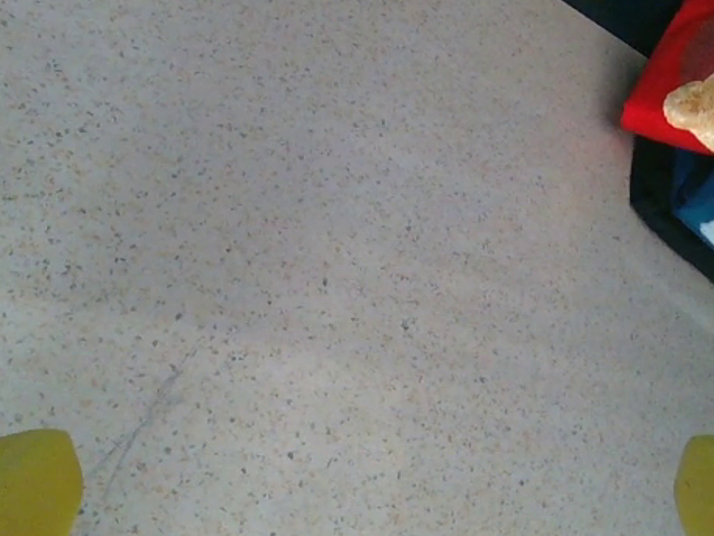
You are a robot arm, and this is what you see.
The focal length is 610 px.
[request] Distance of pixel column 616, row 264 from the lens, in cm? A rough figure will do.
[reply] 56 centimeters
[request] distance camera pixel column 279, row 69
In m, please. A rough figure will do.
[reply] 0.41 meters
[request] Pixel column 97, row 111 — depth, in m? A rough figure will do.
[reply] 0.33 meters
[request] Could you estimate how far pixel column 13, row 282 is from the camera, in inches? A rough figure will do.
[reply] 11 inches
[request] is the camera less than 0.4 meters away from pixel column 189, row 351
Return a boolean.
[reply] true
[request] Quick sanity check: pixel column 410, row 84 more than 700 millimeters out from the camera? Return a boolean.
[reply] false
